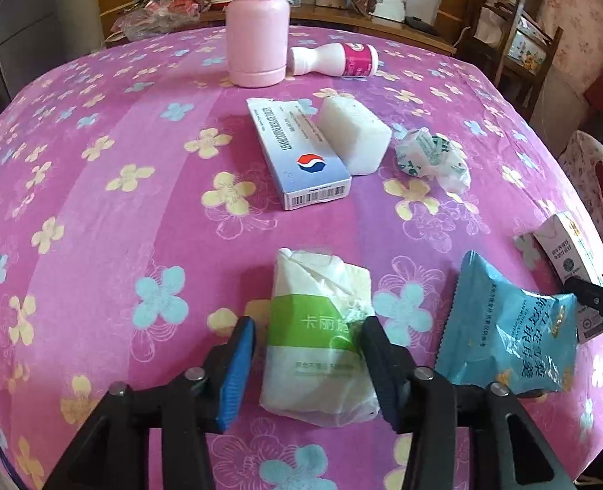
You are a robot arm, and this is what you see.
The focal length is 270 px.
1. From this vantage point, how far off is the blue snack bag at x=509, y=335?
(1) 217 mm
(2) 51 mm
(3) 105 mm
(3) 105 mm
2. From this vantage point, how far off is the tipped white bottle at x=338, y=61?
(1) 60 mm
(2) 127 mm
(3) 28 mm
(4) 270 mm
(4) 270 mm
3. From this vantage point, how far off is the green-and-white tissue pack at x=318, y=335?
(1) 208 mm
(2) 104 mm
(2) 104 mm
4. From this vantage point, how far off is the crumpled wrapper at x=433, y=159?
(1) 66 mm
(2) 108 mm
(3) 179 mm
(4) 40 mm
(3) 179 mm
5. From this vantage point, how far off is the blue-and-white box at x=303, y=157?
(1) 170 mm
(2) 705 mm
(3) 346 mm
(1) 170 mm
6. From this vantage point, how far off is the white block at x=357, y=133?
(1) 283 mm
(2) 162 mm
(2) 162 mm
